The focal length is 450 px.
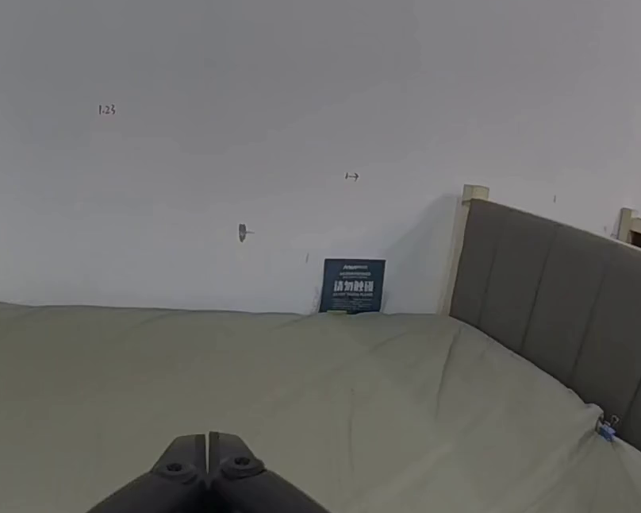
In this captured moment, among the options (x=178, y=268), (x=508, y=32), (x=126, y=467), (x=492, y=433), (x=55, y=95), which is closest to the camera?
(x=126, y=467)

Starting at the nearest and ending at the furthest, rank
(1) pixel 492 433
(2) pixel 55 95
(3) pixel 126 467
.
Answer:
(3) pixel 126 467 < (1) pixel 492 433 < (2) pixel 55 95

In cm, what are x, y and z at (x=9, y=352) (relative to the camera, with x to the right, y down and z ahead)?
(-55.2, 18.3, 66.7)

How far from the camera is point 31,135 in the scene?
866mm

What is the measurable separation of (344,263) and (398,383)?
45.8 centimetres

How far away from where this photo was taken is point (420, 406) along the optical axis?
2.369ft

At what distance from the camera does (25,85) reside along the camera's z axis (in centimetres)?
83.3

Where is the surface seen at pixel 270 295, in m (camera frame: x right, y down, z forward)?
(-0.126, 0.101, 1.154)

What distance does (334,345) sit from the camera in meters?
0.934

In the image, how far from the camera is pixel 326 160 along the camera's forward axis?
43.79 inches

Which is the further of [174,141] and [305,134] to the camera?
[305,134]

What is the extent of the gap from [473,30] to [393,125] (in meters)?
0.391

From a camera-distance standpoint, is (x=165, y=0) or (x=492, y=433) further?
(x=165, y=0)

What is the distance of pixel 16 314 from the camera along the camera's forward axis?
82.8cm

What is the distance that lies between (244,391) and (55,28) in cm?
89.7

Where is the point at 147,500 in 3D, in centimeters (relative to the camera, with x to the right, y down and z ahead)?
(-3.1, 4.8, 7.4)

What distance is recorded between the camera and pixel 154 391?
66.4cm

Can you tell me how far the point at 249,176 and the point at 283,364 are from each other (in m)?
0.467

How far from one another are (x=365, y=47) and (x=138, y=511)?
116.3 centimetres

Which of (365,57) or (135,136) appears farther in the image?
(365,57)

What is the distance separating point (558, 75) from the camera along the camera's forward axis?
1.278m

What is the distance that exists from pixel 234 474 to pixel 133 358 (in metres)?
0.751

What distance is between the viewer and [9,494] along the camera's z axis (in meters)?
0.381
